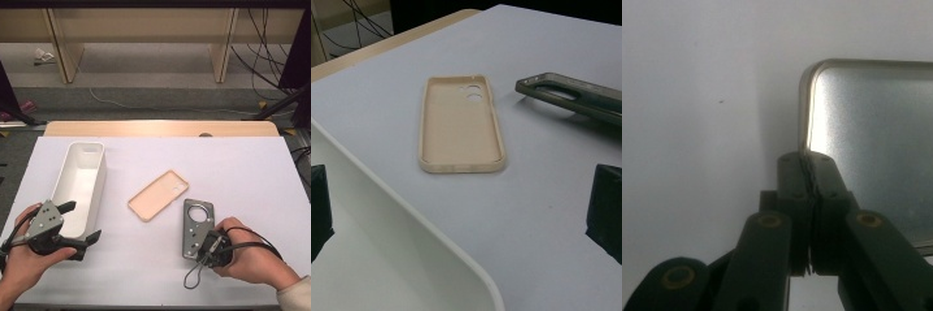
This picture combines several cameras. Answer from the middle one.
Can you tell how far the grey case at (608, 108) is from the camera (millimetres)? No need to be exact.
About 297 mm.
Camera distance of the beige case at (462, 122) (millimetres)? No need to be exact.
Approximately 318 mm.
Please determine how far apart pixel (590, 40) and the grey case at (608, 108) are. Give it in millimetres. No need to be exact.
~244 mm
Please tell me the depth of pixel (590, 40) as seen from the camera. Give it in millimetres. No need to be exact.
The depth is 486 mm.
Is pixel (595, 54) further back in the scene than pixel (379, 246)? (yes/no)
Yes
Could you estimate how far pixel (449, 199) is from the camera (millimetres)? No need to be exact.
About 239 mm.
